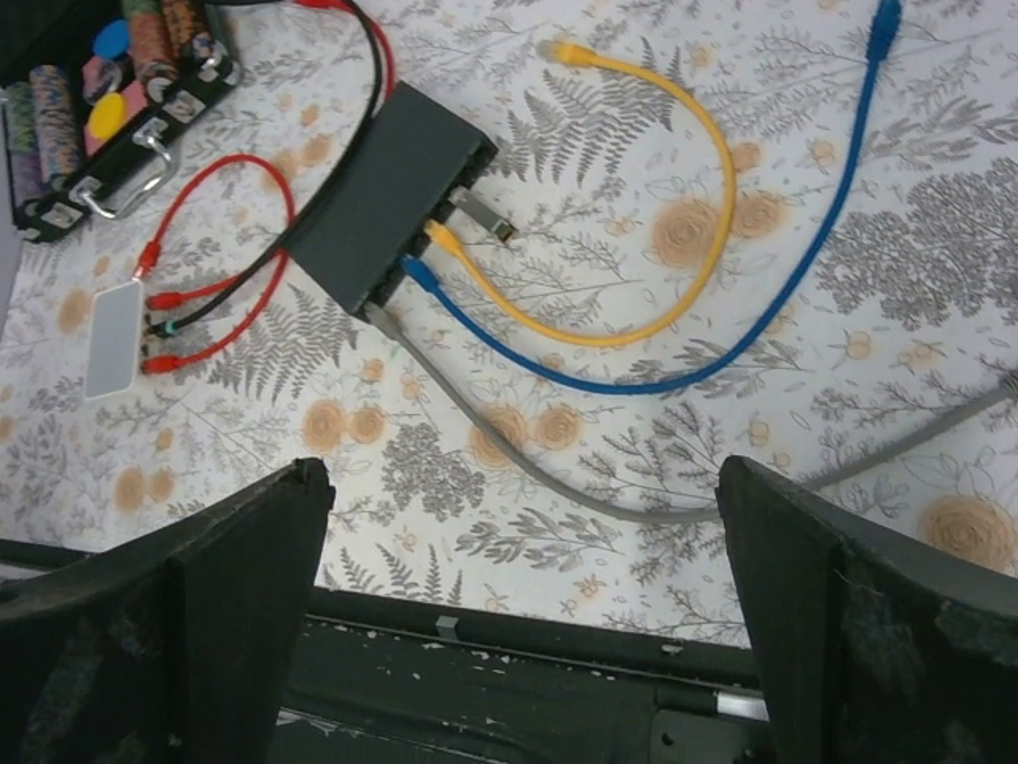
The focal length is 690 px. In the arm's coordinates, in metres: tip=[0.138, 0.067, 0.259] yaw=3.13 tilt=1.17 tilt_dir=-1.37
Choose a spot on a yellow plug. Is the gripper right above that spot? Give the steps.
Yellow plug: pixel (562, 51)
Spot straight below the gripper: (733, 525)
Error right in the picture ~ -0.092 m
Error up in the picture ~ 0.328 m
Picture right, in the arm's axes = (cos(yaw), sin(yaw)) = (cos(3.13), sin(3.13)) = (-1.000, 0.012)
Picture up, in the arm's axes = (-sin(yaw), cos(yaw)) = (-0.012, -1.000)
Move = error right * picture right + error up * picture up = -0.092 * (-1.000, 0.012) + 0.328 * (-0.012, -1.000) = (0.088, -0.329) m
Target = tip + move = (0.138, 0.067) + (0.088, -0.329) = (0.226, -0.262) m
Distance to move = sqrt(0.088**2 + (-0.329)**2) = 0.341 m
Lined up (within 0.02 m)? 0.341 >= 0.02, so no
